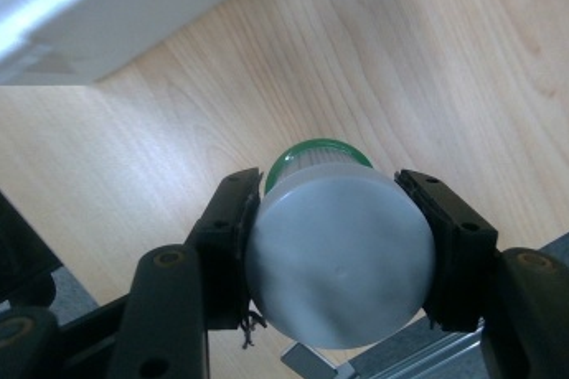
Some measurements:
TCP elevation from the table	13.0 cm.
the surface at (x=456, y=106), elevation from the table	0.0 cm.
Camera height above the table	23.5 cm.
